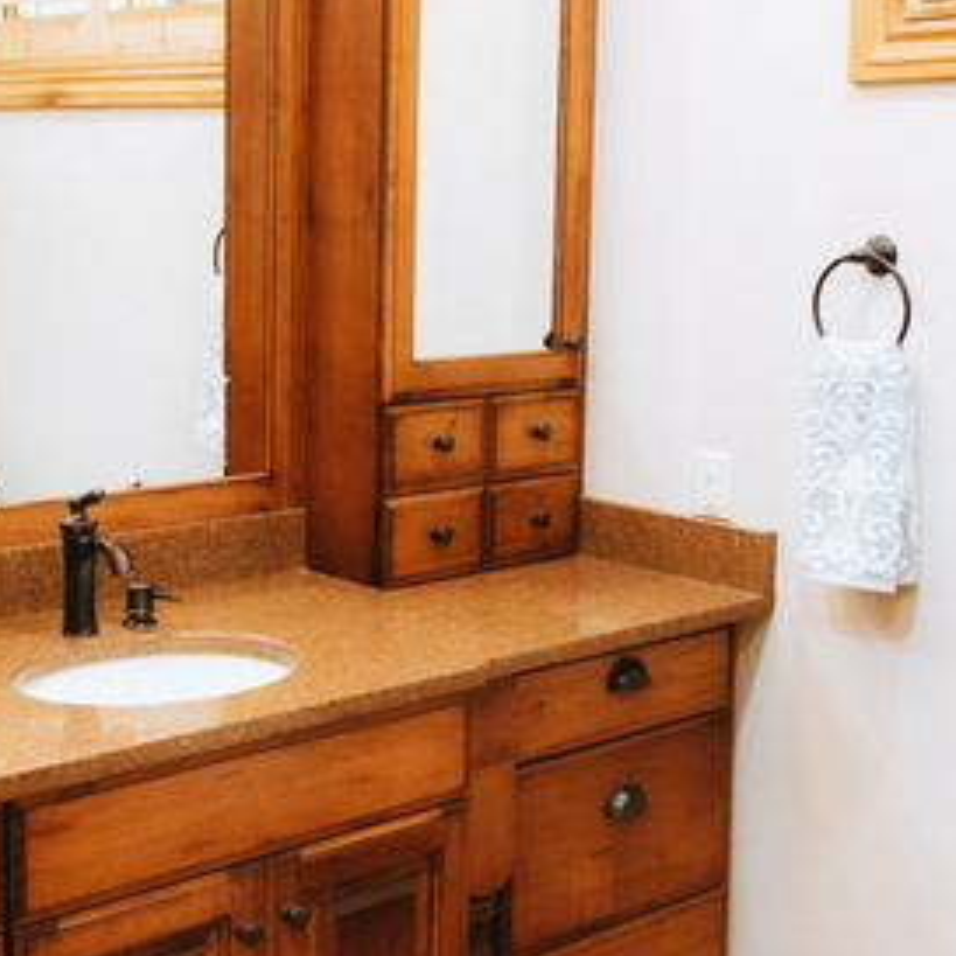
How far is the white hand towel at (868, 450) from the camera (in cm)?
234.4
